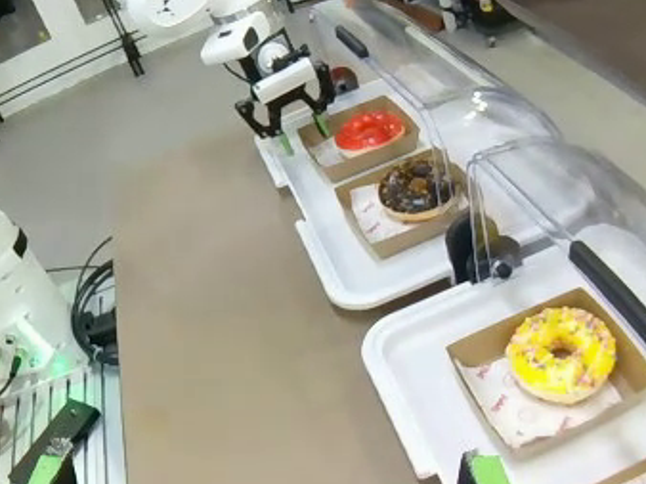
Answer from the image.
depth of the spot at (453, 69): 68.1 cm
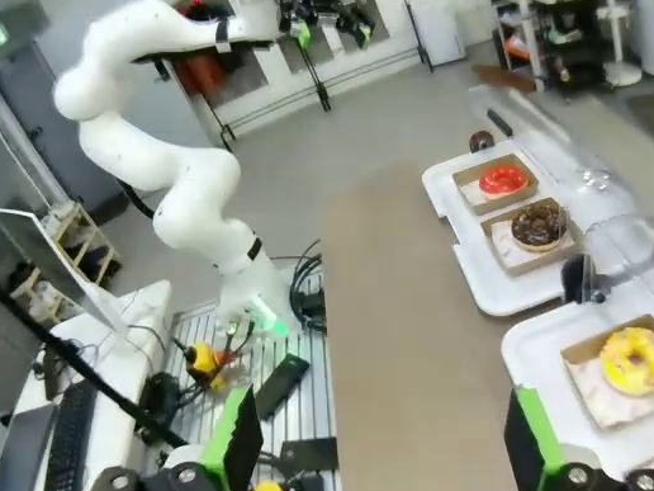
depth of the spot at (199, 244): 90.4 cm
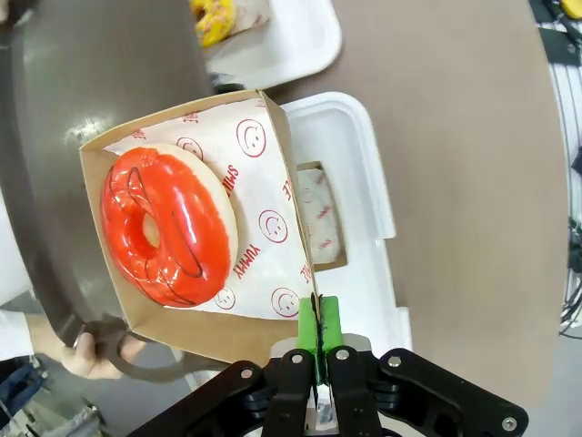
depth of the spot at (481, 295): 39.1 cm
